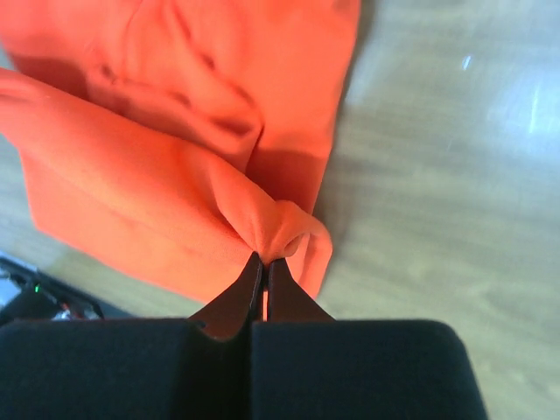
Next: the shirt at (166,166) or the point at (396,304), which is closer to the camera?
the shirt at (166,166)
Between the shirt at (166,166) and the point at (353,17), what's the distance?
roughly 104 millimeters
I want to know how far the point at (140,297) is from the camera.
roughly 411 millimeters
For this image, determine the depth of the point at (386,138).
roughly 161 millimeters
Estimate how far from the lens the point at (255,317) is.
roughly 84 millimeters
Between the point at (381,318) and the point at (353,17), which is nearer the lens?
the point at (353,17)
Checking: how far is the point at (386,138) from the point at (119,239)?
roughly 202 millimeters
